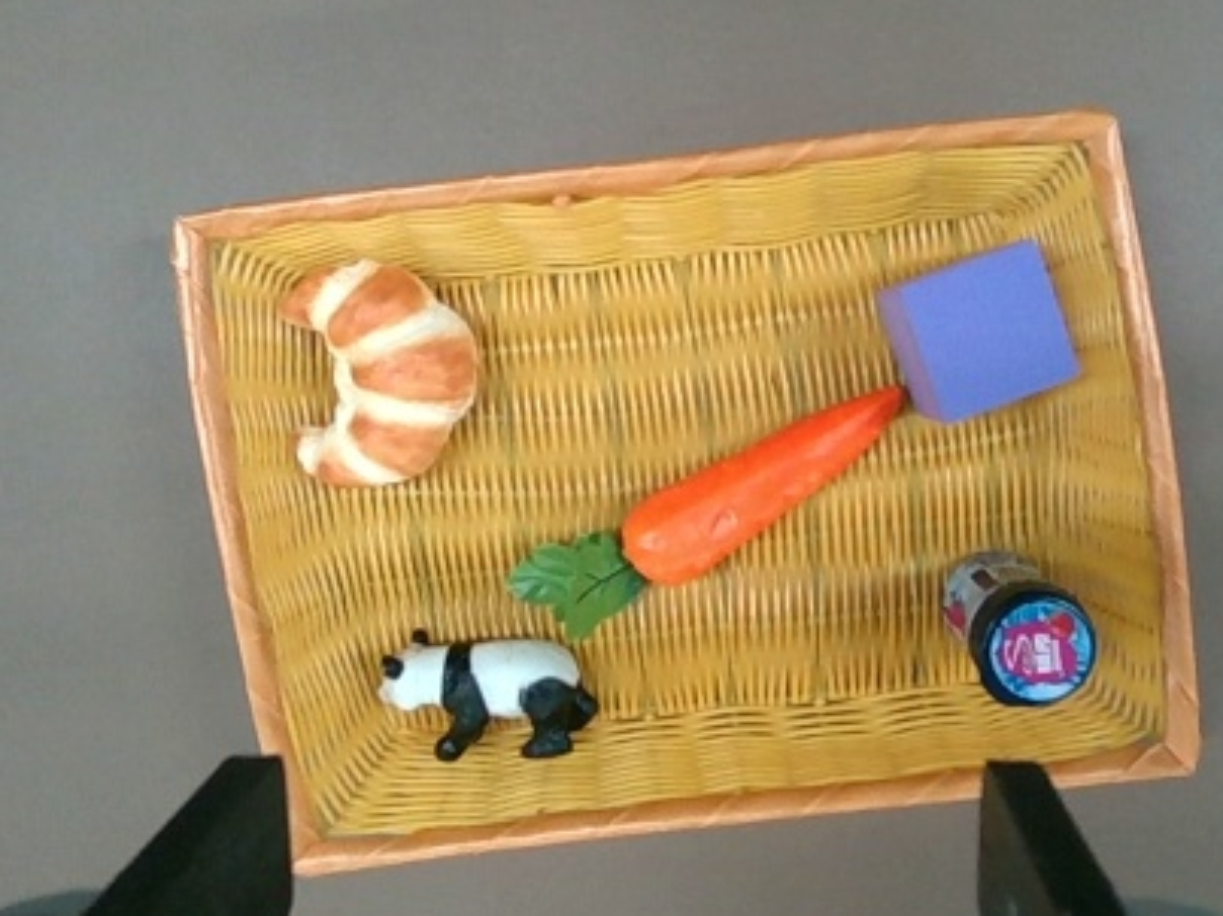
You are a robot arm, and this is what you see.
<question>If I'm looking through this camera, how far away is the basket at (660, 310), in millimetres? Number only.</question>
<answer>546</answer>
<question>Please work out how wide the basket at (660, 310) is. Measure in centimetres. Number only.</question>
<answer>28.0</answer>
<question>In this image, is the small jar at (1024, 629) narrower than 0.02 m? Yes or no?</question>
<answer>no</answer>
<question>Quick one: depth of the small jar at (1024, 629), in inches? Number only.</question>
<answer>18.4</answer>
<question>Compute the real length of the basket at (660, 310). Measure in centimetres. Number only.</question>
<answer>40.2</answer>
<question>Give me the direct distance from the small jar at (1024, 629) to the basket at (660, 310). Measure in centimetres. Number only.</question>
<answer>21.3</answer>
